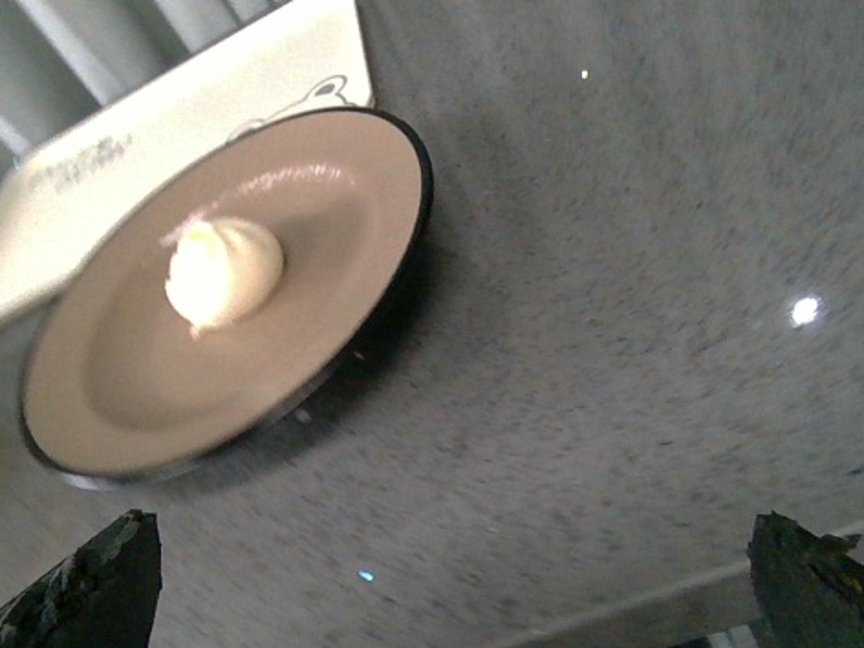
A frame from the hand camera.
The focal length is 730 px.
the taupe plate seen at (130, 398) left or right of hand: left
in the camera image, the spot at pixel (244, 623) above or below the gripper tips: below
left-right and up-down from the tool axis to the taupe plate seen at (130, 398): 124 millimeters to the left; 112 millimeters down
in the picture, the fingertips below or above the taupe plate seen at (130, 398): below
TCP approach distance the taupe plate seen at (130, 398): 212 millimeters
